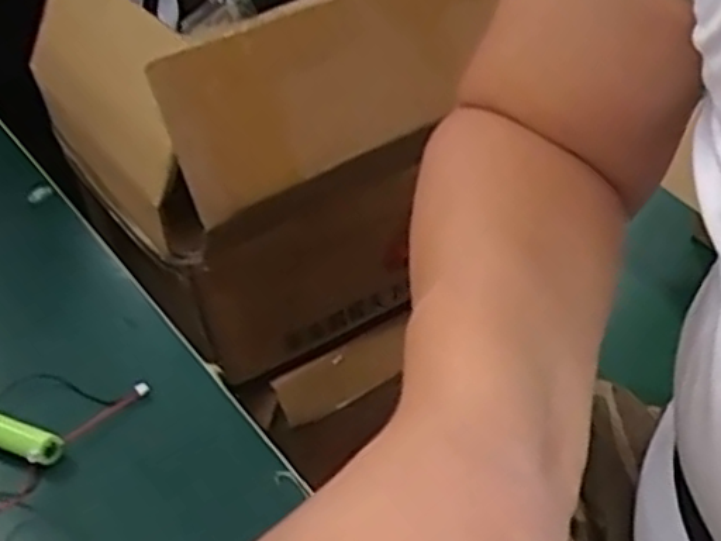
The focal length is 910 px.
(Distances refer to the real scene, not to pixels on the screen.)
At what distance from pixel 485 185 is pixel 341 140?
201 millimetres

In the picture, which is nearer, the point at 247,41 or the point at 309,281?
the point at 247,41

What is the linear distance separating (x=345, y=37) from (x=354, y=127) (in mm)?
53

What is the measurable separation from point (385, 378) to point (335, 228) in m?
0.13

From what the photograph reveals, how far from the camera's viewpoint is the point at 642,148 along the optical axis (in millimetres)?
383

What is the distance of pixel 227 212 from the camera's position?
0.53 meters

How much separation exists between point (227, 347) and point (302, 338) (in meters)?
0.05

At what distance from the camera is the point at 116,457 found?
1.404ft

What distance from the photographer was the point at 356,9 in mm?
530

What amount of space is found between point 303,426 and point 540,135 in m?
0.35

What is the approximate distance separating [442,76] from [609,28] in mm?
222

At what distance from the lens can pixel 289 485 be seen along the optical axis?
0.40m

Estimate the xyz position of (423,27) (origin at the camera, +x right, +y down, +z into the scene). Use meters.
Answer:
(0.039, -0.150, 0.559)

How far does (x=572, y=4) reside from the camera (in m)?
0.37

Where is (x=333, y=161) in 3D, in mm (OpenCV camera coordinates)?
(-17, -66, 554)

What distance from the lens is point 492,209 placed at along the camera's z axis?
0.35 metres

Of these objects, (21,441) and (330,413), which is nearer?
(21,441)

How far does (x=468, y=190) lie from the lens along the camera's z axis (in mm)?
368

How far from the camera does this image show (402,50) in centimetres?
55.5

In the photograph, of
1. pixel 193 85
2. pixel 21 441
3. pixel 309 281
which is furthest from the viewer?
pixel 309 281

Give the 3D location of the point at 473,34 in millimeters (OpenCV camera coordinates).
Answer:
(73, -152, 583)

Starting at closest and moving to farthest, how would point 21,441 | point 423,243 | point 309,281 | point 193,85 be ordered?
point 423,243 < point 21,441 < point 193,85 < point 309,281

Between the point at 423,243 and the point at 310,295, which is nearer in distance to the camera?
the point at 423,243
